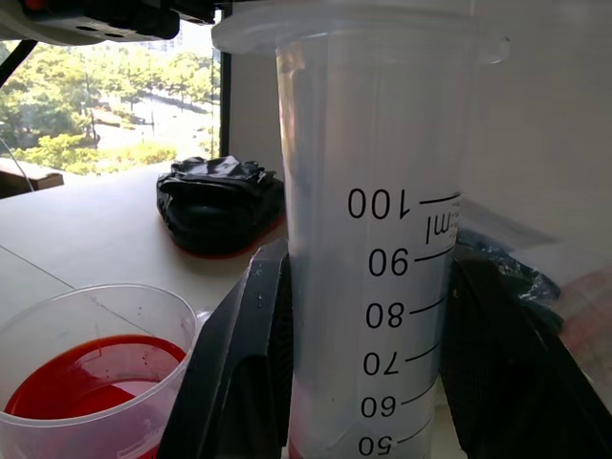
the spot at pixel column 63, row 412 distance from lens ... 21cm
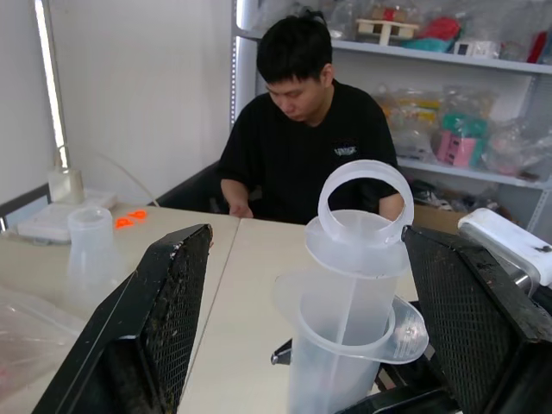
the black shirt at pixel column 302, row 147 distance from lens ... 99cm
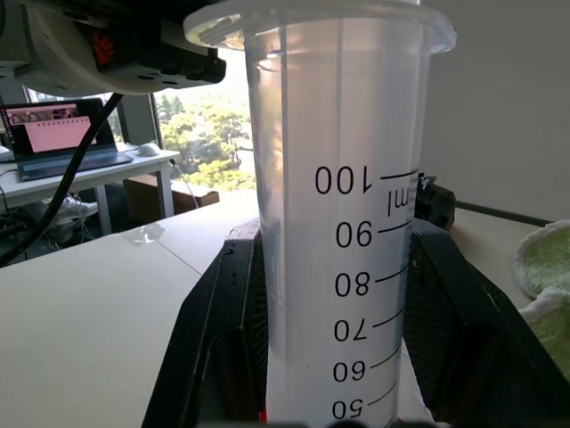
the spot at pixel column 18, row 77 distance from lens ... 16cm
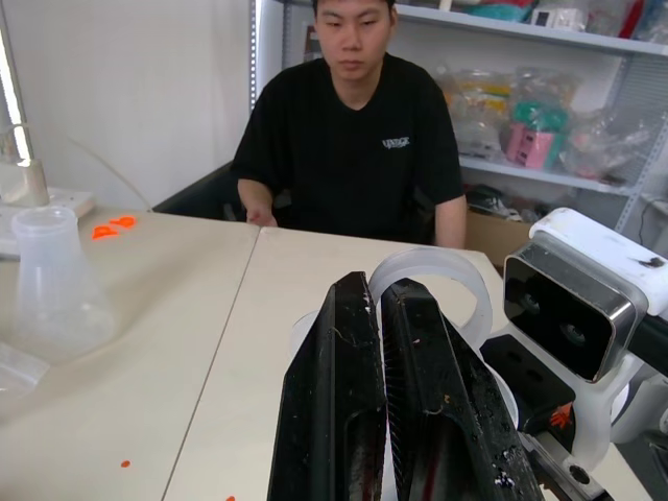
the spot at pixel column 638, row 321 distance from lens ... 12cm
